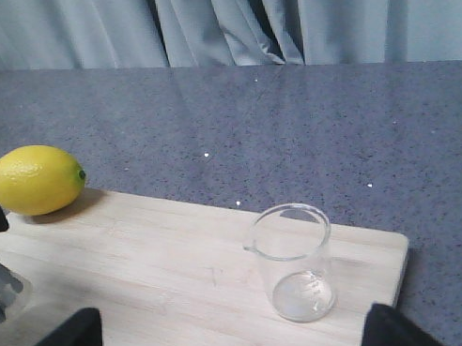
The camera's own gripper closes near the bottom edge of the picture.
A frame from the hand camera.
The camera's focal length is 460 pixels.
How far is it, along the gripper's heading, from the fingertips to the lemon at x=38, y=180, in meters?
0.294 m
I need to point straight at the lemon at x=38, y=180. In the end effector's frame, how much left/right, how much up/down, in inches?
6.8 in left, 1.8 in down
